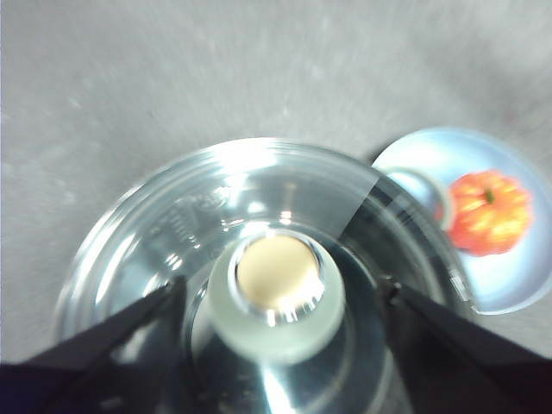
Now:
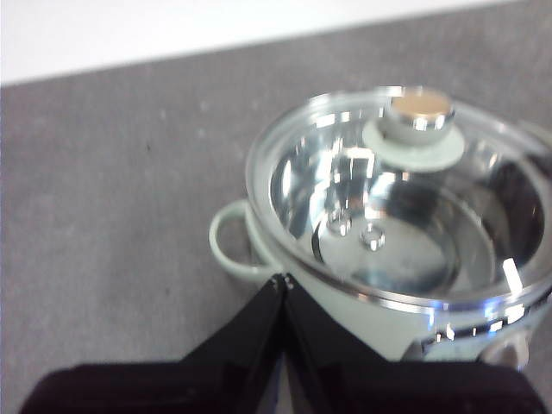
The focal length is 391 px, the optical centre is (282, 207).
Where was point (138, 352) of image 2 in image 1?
out of view
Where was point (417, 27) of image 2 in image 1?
out of view
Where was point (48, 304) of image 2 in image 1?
out of view
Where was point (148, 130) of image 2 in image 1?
out of view
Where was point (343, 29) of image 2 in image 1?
out of view
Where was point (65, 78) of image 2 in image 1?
out of view
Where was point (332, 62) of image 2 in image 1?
[174, 22]
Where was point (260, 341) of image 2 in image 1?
on the gripper
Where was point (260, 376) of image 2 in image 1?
on the gripper
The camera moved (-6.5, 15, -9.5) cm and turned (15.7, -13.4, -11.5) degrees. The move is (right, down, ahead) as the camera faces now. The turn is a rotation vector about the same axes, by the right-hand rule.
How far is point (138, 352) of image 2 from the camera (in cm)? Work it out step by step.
Same point in image 1: out of view, so can't triangulate
Estimated depth ≈ 35.3 cm
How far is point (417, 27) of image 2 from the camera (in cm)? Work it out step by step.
Same point in image 1: out of view, so can't triangulate
Estimated depth ≈ 77.3 cm
